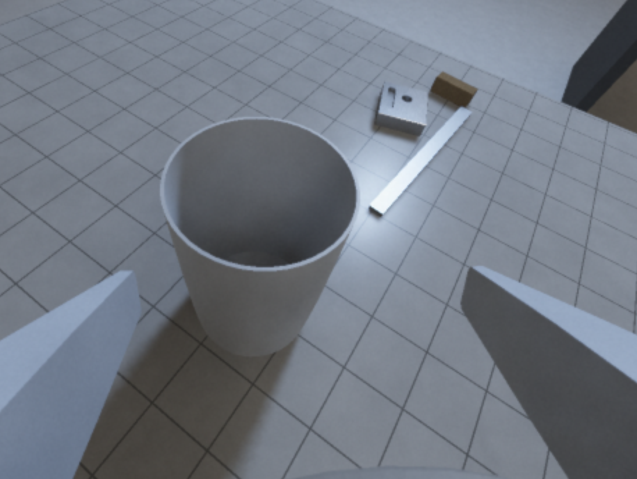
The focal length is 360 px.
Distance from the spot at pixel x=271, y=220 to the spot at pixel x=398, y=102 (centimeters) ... 28.4 cm
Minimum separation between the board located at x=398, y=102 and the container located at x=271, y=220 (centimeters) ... 24.0 cm
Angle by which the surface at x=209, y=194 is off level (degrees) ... 89 deg
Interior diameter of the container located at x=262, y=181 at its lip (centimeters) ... 10.2 cm
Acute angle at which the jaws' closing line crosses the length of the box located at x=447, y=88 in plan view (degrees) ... 42 deg
